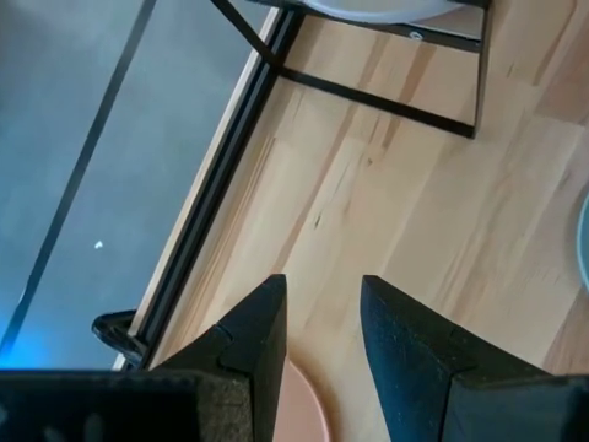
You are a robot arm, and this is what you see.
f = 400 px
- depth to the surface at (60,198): 1.81 m
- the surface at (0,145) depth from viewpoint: 2.03 m
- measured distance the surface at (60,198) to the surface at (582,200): 1.99 m
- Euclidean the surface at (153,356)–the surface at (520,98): 0.44 m
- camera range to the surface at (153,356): 0.43 m
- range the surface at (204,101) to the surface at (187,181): 0.32 m
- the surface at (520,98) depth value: 0.33 m
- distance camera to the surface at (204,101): 1.54 m
